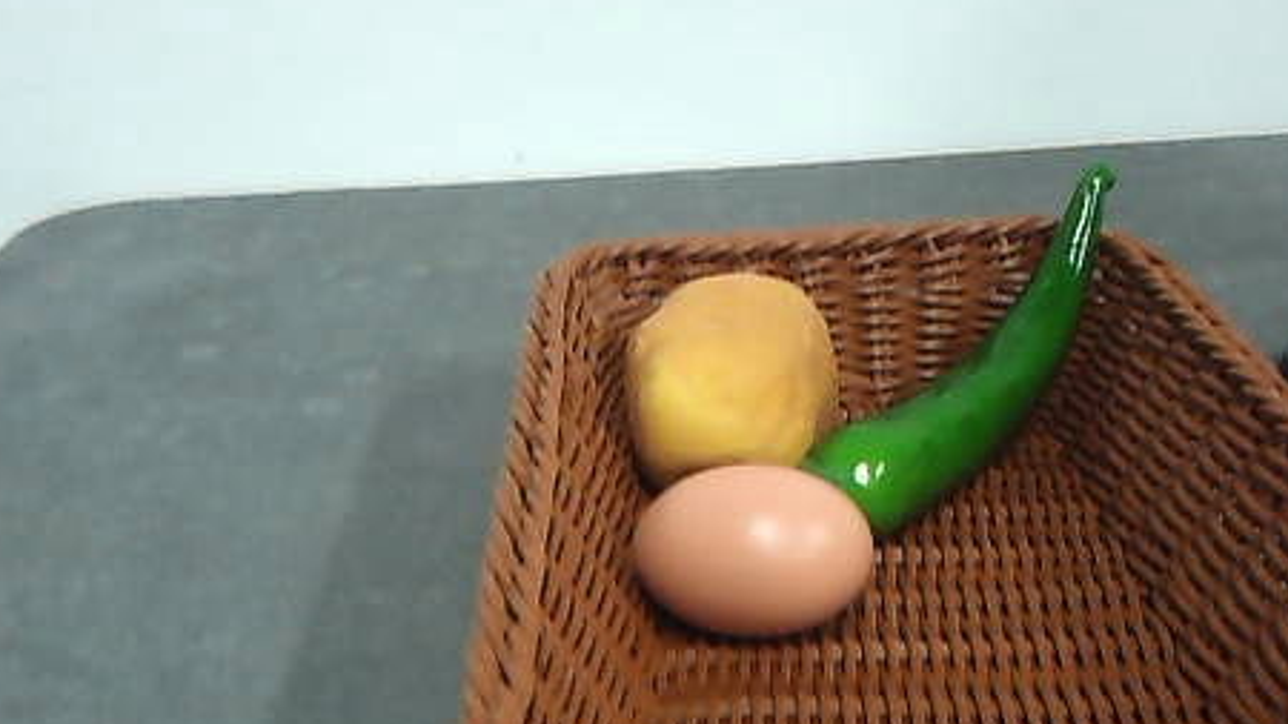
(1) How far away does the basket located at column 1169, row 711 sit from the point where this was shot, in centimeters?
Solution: 30.5 cm
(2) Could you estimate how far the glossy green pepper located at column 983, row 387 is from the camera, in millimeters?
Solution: 381 mm
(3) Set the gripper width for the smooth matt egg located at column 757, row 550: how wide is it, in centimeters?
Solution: 5.9 cm
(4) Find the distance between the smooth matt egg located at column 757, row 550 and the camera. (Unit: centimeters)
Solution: 30.9 cm
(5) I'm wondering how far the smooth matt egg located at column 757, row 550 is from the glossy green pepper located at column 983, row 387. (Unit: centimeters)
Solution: 11.3 cm
